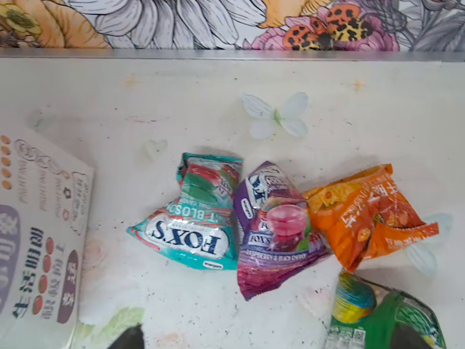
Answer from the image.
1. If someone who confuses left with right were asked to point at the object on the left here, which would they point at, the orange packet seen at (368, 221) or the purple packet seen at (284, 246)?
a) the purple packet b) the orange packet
b)
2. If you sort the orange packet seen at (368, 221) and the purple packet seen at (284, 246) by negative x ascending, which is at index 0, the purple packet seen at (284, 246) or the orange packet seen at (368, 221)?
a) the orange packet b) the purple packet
a)
